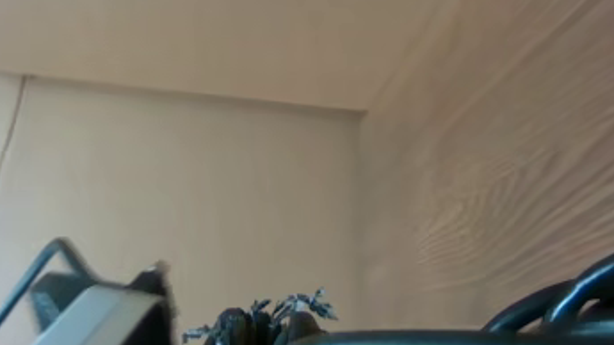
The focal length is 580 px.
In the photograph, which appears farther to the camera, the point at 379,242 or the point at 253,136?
the point at 253,136

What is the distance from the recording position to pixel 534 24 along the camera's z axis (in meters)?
0.469

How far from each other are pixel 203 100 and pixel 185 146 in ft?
0.315

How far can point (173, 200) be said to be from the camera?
1050mm

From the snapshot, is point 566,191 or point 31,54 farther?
point 31,54

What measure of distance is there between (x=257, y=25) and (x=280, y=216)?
407 mm

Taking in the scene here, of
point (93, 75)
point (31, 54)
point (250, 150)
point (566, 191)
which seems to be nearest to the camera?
point (566, 191)

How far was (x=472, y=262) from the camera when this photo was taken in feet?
1.897

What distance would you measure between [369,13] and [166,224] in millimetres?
542

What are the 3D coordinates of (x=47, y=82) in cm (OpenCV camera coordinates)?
(-49.1, -16.9, 105.8)

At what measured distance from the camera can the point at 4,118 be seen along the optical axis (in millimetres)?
1035

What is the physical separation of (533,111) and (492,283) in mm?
162

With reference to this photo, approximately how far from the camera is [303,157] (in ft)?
3.620

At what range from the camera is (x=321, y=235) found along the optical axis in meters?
1.075

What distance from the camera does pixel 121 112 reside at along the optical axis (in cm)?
106.7

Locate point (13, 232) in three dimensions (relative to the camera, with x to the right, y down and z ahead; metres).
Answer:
(-0.514, 0.104, 0.996)

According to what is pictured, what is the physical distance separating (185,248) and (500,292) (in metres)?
0.646

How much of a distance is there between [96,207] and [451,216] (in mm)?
659

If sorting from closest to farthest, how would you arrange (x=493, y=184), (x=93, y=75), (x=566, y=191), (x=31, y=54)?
(x=566, y=191) < (x=493, y=184) < (x=31, y=54) < (x=93, y=75)

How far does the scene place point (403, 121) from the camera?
83.1 centimetres

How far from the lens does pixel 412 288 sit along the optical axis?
760 millimetres

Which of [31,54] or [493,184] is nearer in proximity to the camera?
[493,184]

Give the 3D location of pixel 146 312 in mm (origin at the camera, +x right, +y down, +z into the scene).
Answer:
(-43, 37, 156)
